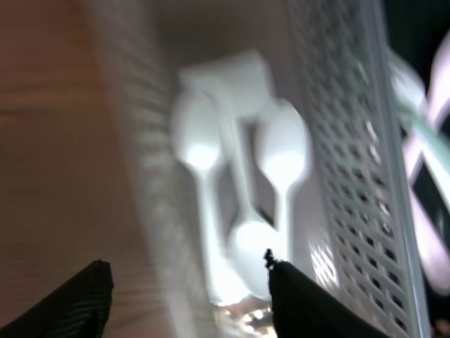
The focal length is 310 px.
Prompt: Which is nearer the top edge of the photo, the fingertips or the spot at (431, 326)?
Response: The fingertips

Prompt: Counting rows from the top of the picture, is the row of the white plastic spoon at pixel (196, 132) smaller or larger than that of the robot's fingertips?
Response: Smaller

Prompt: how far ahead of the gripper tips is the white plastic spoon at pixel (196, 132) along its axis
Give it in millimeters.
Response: Approx. 156 mm

